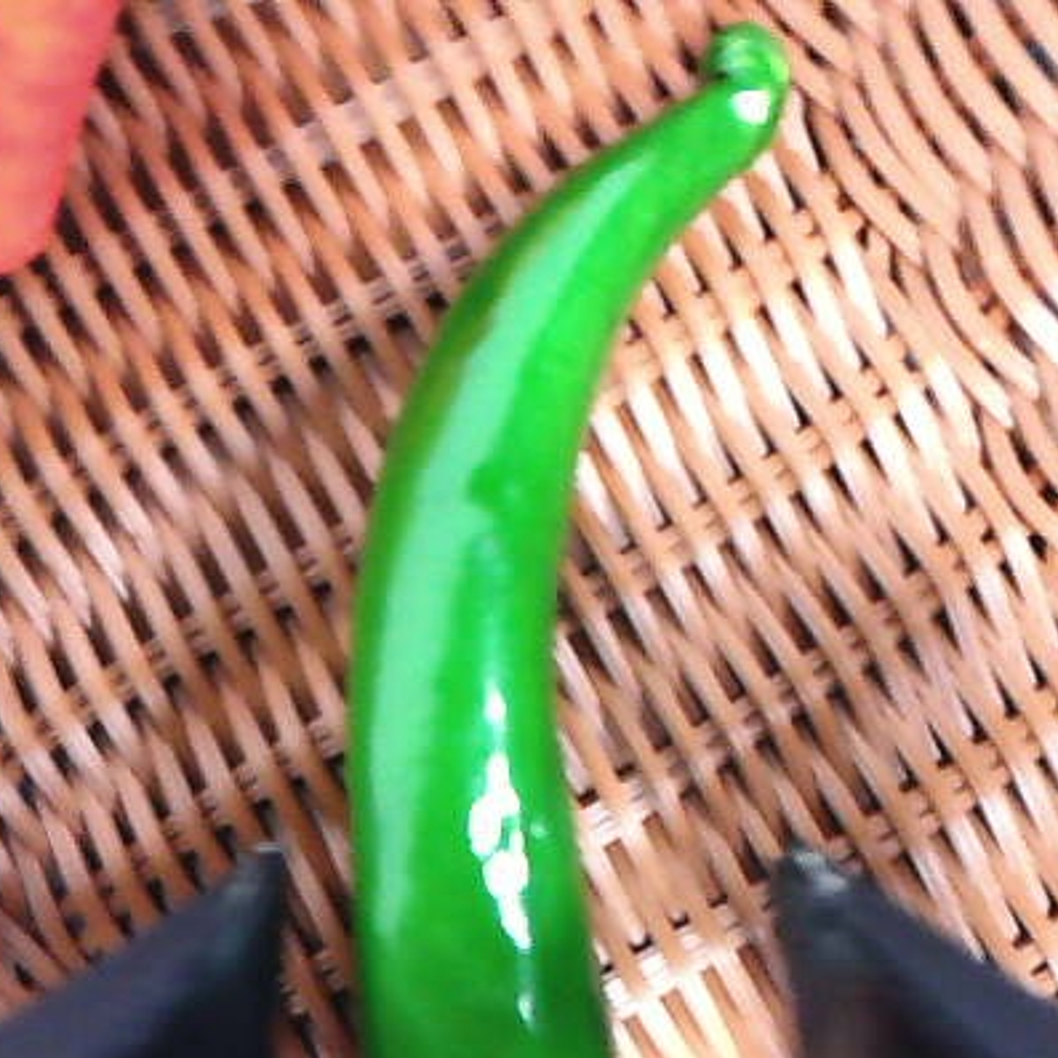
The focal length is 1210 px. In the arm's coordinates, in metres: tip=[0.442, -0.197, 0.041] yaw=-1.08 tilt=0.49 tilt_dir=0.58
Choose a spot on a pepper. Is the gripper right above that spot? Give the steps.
Pepper: pixel (475, 803)
Spot straight below the gripper: (533, 885)
Gap right in the image ≈ -0.006 m
Gap up in the image ≈ 0.009 m
Image right, in the arm's axes = (cos(yaw), sin(yaw)) = (cos(-1.08), sin(-1.08)) = (0.471, -0.882)
Image up, in the arm's axes = (-sin(yaw), cos(yaw)) = (0.882, 0.471)
Move = gap right × image right + gap up × image up = -0.006 × (0.471, -0.882) + 0.009 × (0.882, 0.471) = (0.005, 0.010) m
Goal = tip + move = (0.442, -0.197) + (0.005, 0.010) = (0.447, -0.187) m
Length of the move = √(0.005² + 0.010²) = 0.011 m
Lined up (within 0.02 m)? 0.011 < 0.02, so yes
